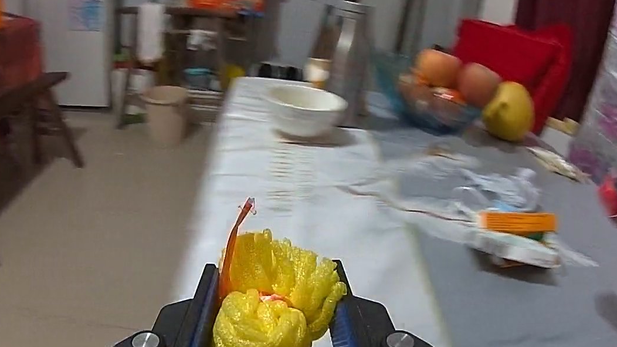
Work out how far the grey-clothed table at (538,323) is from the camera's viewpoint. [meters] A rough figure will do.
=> 0.26 m
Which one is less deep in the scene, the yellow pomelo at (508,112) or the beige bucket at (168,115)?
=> the yellow pomelo
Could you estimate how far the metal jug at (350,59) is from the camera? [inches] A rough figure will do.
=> 22 in
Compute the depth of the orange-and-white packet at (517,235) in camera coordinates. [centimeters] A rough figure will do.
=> 34 cm
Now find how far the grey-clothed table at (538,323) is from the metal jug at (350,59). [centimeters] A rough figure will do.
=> 47 cm
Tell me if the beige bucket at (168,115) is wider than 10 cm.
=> yep
